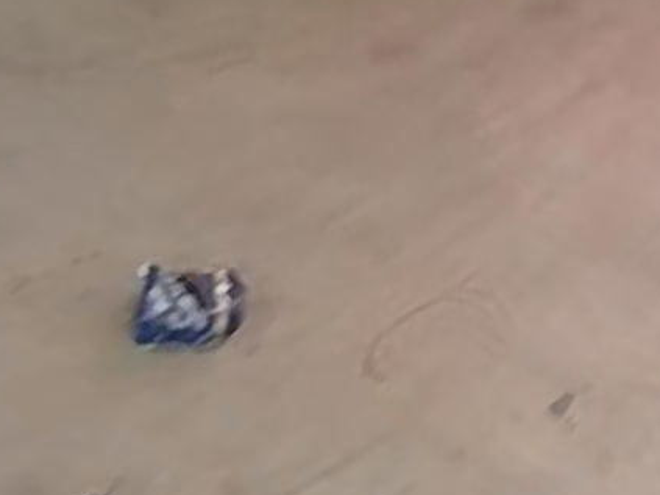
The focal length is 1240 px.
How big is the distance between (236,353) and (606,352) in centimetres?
51.0

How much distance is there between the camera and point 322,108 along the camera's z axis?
6.366 ft

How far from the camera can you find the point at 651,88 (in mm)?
1956

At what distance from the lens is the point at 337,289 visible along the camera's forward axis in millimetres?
1736

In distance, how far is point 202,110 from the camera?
6.280 ft

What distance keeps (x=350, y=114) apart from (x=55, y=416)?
2.116 ft

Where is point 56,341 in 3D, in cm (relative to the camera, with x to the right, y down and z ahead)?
(-37.1, 12.8, 171.4)

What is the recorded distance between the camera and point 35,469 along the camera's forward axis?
1.629 metres

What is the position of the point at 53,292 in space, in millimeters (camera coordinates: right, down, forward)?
(-383, 63, 1753)

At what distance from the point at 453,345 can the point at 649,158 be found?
46.1 centimetres

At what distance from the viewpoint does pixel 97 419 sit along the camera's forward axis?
1652mm

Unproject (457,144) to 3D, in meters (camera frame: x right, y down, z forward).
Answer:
(0.199, -0.159, 1.910)

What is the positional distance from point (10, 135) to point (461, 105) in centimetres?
69.7

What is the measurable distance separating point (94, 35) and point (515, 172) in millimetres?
710

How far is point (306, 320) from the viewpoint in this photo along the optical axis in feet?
5.598

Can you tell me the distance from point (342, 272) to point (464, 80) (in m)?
0.433

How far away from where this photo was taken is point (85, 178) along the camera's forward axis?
1.856m

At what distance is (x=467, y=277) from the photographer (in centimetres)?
176.9
